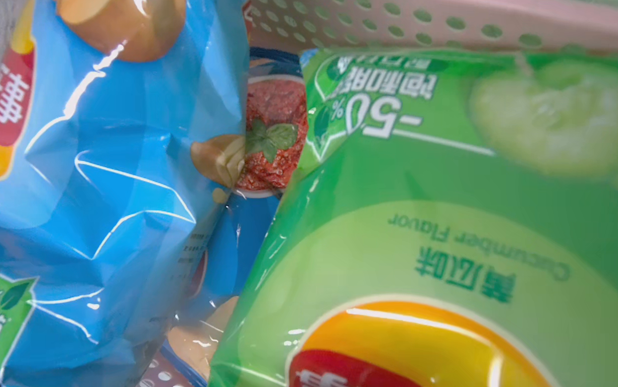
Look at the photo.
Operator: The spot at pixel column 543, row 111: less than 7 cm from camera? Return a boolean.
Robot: false
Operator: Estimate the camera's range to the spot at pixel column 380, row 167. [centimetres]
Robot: 10.3 cm
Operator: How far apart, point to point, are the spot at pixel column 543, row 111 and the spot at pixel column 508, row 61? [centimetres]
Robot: 2.1 cm
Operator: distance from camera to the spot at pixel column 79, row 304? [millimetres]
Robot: 122 mm
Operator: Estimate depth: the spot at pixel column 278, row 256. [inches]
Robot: 4.3 in
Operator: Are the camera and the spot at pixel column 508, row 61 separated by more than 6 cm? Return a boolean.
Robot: true
